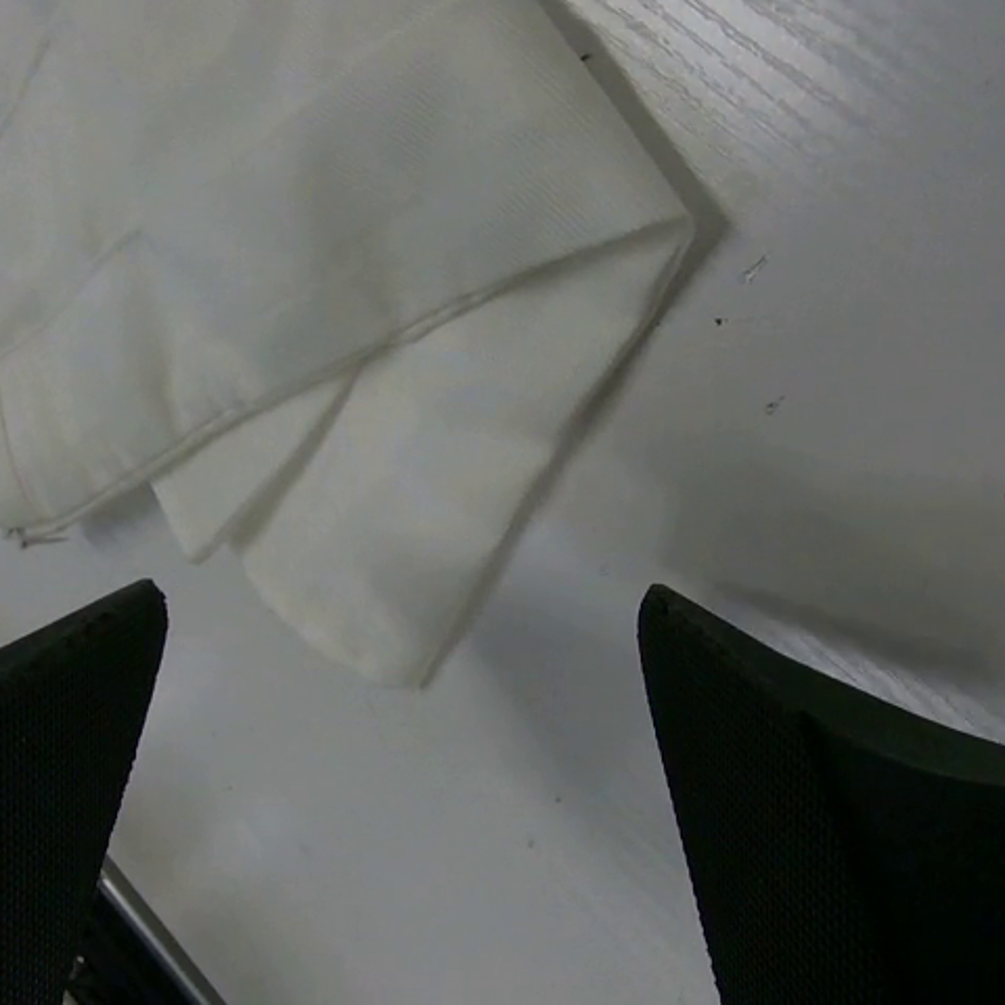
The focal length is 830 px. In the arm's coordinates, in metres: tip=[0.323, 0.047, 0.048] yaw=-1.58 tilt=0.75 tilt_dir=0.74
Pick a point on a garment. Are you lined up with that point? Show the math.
Garment: pixel (308, 266)
Spot straight below the gripper: (494, 537)
Offset right in the image ≈ -0.038 m
Offset up in the image ≈ 0.056 m
Image right, in the arm's axes = (cos(yaw), sin(yaw)) = (cos(-1.58), sin(-1.58)) = (-0.009, -1.000)
Image up, in the arm's axes = (-sin(yaw), cos(yaw)) = (1.000, -0.009)
Move = offset right * image right + offset up * image up = -0.038 * (-0.009, -1.000) + 0.056 * (1.000, -0.009) = (0.056, 0.037) m
Goal = tip + move = (0.323, 0.047) + (0.056, 0.037) = (0.379, 0.084) m
Length of the move = sqrt(0.056^2 + 0.037^2) = 0.067 m
Lined up (within 0.02 m)? 0.067 >= 0.02, so no
